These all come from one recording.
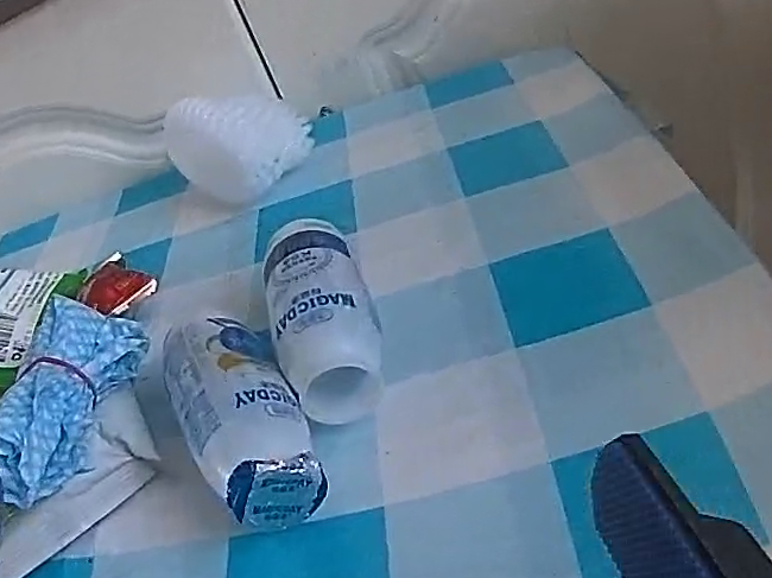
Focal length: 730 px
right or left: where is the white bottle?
left
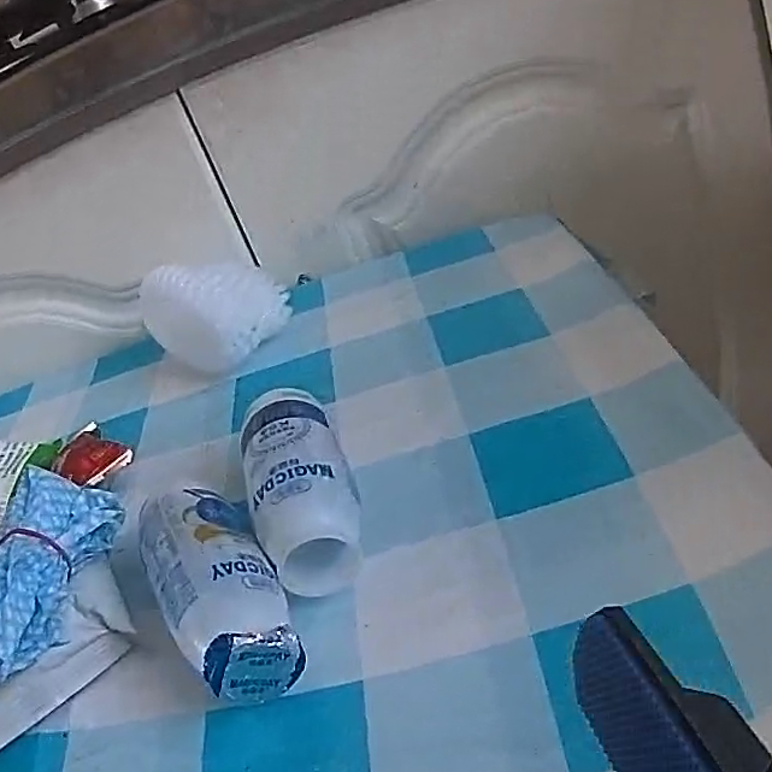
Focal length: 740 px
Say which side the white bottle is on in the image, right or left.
left
